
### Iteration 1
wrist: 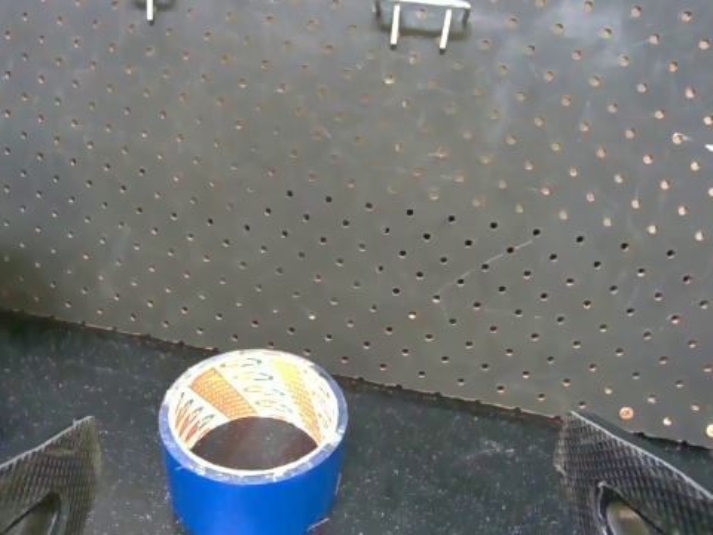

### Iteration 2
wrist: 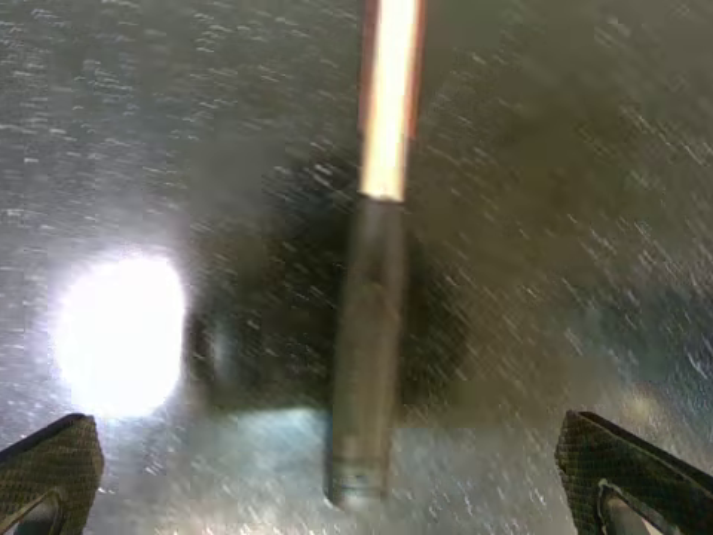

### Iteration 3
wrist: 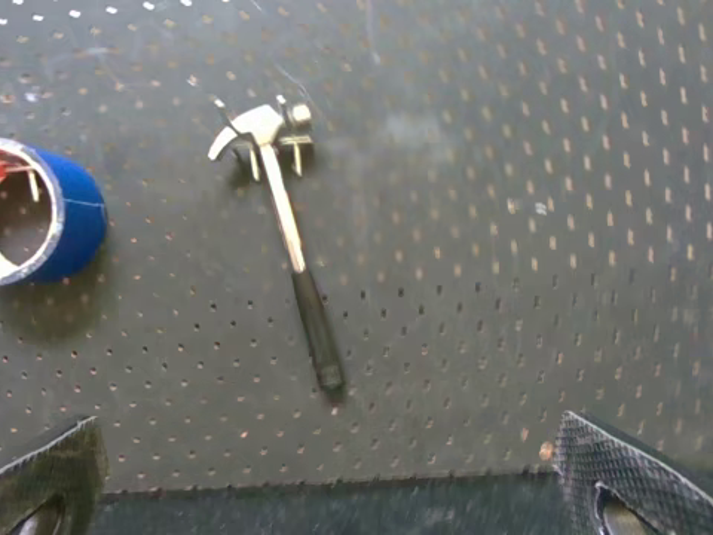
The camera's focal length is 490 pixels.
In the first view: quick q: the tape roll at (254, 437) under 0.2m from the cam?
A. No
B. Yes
A. No
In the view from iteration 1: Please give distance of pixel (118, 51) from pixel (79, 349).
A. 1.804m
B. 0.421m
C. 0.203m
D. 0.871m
C. 0.203m
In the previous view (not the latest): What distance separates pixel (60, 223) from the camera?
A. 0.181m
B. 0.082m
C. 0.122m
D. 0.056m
C. 0.122m
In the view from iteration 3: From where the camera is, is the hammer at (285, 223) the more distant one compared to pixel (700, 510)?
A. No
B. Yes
B. Yes
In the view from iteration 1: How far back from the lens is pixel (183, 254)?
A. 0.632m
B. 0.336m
B. 0.336m
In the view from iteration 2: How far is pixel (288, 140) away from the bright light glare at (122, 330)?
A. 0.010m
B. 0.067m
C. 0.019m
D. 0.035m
B. 0.067m
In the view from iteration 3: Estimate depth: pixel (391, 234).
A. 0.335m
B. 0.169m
A. 0.335m
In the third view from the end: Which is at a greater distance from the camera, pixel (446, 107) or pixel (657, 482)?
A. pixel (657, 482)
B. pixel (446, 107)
B. pixel (446, 107)
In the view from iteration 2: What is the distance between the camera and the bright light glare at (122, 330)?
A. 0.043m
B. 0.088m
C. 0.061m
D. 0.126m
D. 0.126m
